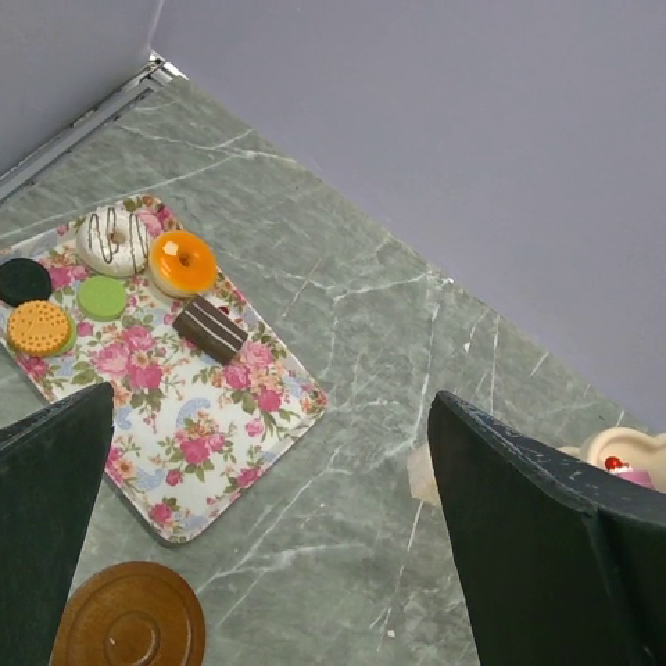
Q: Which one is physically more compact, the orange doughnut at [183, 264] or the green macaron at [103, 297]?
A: The green macaron
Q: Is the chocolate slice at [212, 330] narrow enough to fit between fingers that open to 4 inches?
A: Yes
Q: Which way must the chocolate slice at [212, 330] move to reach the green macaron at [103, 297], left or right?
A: Left
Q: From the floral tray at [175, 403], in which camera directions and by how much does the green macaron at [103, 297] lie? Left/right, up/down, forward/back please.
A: Left: 2.7 inches, up: 3.8 inches, forward: 0.3 inches
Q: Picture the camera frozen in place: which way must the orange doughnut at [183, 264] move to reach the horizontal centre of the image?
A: Right
